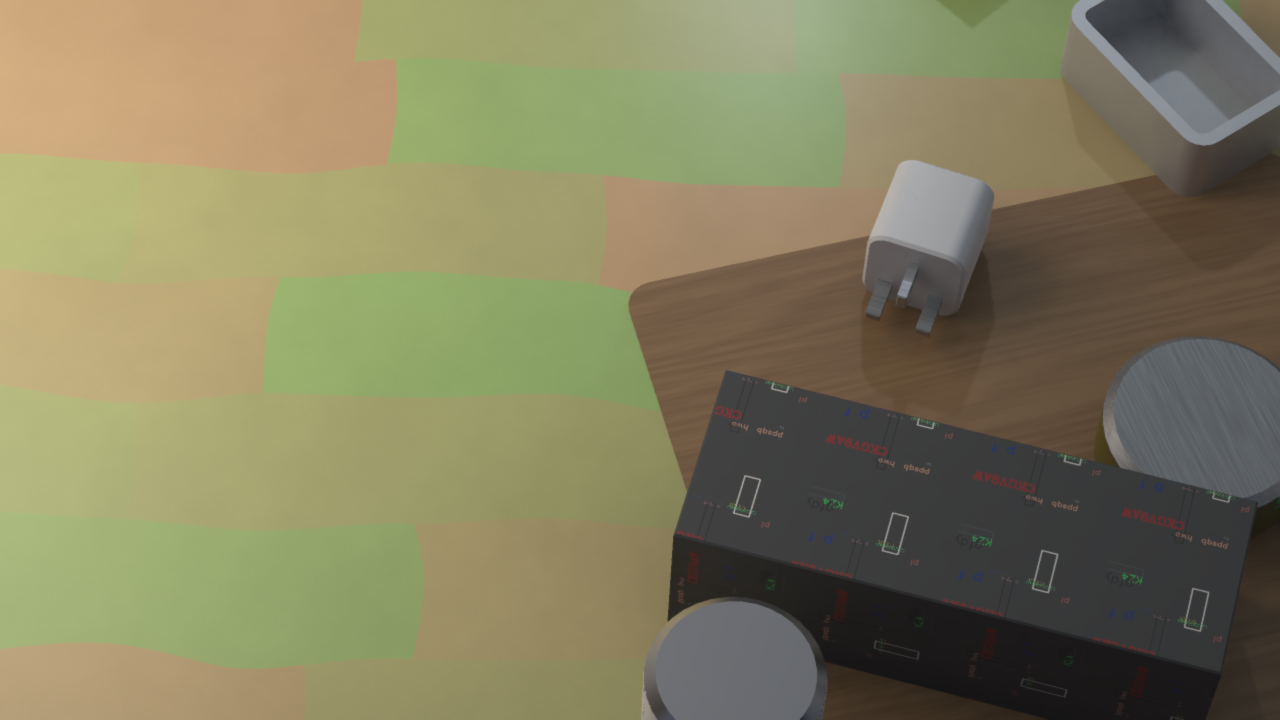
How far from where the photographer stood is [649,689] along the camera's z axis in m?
1.268

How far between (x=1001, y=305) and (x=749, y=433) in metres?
0.171

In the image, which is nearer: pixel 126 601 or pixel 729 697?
pixel 729 697

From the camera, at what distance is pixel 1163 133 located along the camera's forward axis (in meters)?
1.520

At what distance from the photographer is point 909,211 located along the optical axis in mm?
1475

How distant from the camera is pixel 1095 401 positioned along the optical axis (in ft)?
4.855

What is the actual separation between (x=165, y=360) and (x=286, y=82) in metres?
0.152

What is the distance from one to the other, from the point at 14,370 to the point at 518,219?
0.223 m

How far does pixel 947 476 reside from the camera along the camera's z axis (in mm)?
1376

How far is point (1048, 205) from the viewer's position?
5.030 ft

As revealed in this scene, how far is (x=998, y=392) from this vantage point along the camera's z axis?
1481mm

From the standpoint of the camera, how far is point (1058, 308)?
4.936ft

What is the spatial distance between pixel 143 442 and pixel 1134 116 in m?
0.447

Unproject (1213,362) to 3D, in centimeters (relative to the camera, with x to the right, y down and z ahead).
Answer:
(23.4, 0.1, 145.0)

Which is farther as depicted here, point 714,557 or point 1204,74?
point 1204,74

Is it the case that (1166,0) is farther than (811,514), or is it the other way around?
(1166,0)

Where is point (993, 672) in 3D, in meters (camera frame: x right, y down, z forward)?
(0.137, 0.121, 1.380)
